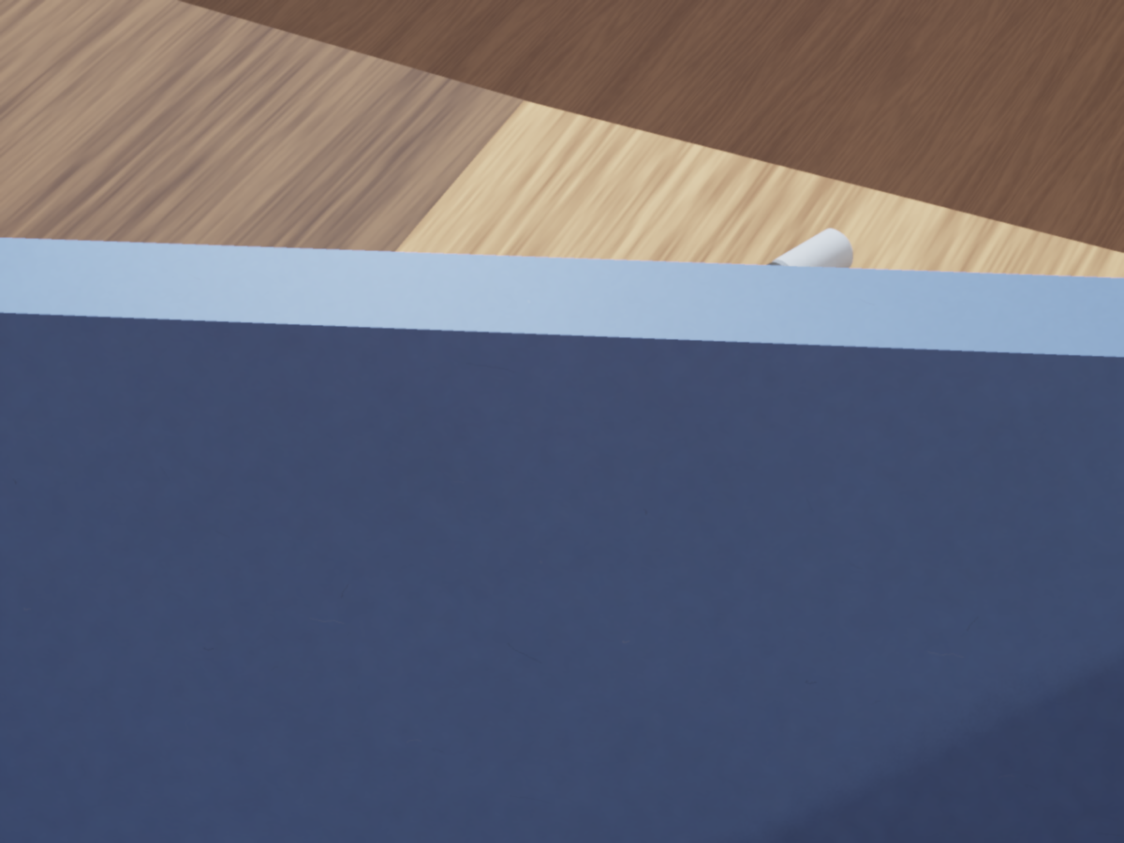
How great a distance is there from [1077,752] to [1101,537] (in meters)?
0.036

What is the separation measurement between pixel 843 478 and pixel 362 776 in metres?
0.081

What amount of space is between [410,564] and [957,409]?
0.066 metres

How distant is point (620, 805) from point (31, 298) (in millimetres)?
99

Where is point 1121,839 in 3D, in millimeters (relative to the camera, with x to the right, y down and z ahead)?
(68, 51, 304)

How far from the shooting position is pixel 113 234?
473mm

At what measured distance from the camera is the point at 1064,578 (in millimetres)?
275

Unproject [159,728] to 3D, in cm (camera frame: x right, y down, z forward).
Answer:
(-5.0, 3.8, 31.1)

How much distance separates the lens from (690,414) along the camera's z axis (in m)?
0.265

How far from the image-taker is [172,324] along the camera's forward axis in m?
0.265

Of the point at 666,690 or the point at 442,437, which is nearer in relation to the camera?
the point at 442,437

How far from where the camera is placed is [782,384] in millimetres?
260

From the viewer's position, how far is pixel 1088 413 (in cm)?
25.8

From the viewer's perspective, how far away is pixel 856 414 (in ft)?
0.859

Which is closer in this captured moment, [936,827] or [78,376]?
[78,376]

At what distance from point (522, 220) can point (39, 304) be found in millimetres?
209

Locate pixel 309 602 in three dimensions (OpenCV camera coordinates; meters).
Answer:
(-0.030, 0.021, 0.292)

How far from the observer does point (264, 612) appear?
294 mm

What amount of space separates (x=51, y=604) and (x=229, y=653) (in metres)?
0.022

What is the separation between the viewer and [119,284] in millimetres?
269
